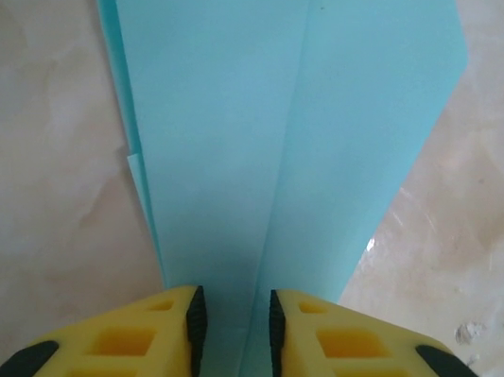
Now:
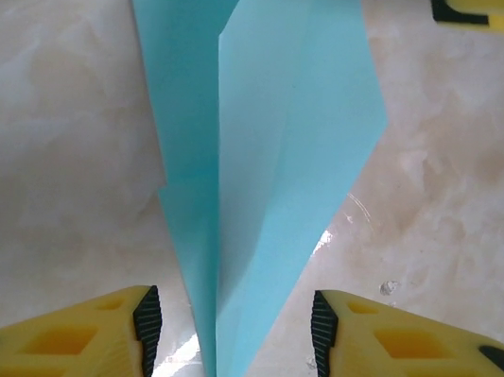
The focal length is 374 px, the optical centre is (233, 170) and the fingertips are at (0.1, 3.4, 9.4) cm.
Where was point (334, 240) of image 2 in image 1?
[383, 260]
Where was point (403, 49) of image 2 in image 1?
out of view
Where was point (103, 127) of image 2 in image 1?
[23, 91]
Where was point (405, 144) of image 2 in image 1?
[489, 117]
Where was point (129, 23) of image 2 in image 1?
out of view
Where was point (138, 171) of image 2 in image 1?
[78, 158]
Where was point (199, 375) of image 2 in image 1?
out of view
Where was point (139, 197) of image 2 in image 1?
[81, 195]
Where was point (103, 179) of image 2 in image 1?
[24, 170]
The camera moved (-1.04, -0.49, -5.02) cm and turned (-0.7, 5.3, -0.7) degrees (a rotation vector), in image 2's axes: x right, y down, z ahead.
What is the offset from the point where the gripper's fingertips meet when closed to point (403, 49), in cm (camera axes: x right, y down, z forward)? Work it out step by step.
Match in image 1: out of view, so can't triangulate
Depth by eye: about 16.8 cm
Right of the camera = (x - centre x) * depth / focal length = (403 - 233) * 16.8 / 374 = 7.6 cm
Down from the camera = (y - centre y) * depth / focal length = (49 - 170) * 16.8 / 374 = -5.4 cm
Offset = (right, down, depth) - fingertips = (7.6, -5.4, 16.8) - (0.1, 3.4, 9.4) = (7.5, -8.8, 7.4) cm
Is that point where the fingertips would close? no
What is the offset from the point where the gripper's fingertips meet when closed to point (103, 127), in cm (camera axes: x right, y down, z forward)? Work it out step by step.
Match in image 1: (23, 91)
Lens distortion: small
Without the rotation = (23, 91) rotated by (0.7, -5.3, 0.7) degrees = (-25, 78)
Shift in x = -25 - 103 = -128 px
Pixels from centre = -25 - 233 = -258 px
Depth = (focal length * move right - pixels from centre * move ahead) / shift = (374 * (-1.04) - (-258) * (-5.02)) / (-128) = (-388.96 - 1295.16) / (-128) = -1684.12 / (-128) = 13.2 cm
Right of the camera = (x - centre x) * depth / focal length = (103 - 233) * 13.2 / 374 = -4.6 cm
Down from the camera = (y - centre y) * depth / focal length = (127 - 170) * 13.2 / 374 = -1.5 cm
Offset = (right, down, depth) - fingertips = (-4.6, -1.5, 13.2) - (0.1, 3.4, 9.4) = (-4.7, -4.9, 3.8) cm
Is that point where the fingertips would close? no
